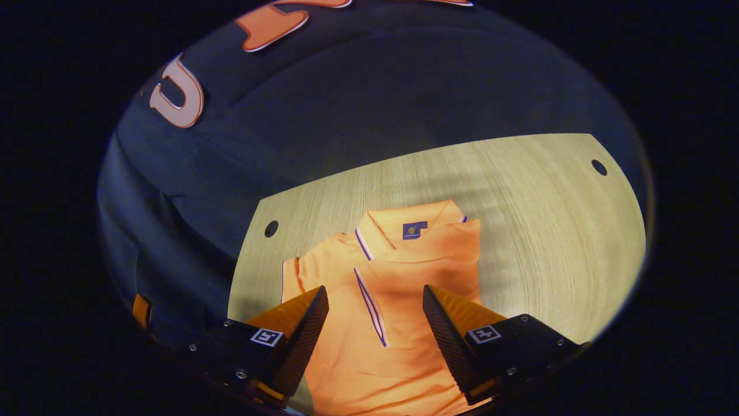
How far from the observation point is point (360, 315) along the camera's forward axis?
22.5 centimetres

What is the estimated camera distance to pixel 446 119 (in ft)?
0.99

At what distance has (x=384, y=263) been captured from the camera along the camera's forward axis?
10.64 inches

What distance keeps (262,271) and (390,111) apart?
47.3 cm

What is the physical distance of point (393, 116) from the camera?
308mm

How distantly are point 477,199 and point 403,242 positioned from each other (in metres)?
0.15

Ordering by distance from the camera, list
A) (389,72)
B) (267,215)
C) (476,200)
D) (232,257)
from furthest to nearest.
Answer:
(232,257), (267,215), (476,200), (389,72)

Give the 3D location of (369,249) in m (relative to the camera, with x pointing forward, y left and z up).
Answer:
(0.295, 0.000, -0.076)

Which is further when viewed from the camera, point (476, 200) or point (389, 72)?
point (476, 200)

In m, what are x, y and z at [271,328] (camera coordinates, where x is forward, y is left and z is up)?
(0.074, 0.056, -0.077)

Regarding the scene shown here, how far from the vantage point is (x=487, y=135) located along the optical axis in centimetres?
32.8

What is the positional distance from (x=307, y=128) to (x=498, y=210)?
388 millimetres

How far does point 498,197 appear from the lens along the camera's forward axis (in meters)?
0.27

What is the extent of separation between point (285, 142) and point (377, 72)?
0.25 meters

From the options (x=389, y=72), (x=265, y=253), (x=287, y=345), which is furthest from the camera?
(x=265, y=253)

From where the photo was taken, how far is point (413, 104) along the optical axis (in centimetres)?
27.8

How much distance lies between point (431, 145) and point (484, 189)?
0.16 meters

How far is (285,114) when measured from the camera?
0.958ft

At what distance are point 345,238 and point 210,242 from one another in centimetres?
64.1

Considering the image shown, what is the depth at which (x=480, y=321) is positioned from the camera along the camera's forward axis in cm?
7.5

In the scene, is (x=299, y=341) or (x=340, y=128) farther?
(x=340, y=128)

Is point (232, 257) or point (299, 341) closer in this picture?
point (299, 341)

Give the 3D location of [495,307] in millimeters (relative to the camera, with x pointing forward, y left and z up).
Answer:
(168, -163, -143)
